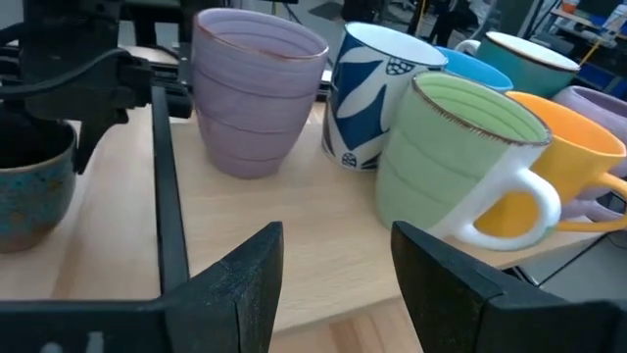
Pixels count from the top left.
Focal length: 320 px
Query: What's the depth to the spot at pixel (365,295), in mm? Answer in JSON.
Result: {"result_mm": 201}
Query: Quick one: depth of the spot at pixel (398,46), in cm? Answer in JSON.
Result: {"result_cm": 25.5}
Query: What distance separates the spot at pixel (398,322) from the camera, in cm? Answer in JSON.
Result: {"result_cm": 35.4}
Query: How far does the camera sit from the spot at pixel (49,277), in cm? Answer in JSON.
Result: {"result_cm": 29.8}
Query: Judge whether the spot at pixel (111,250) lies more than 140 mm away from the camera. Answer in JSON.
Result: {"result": true}
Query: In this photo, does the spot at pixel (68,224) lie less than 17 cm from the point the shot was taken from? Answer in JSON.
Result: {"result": false}
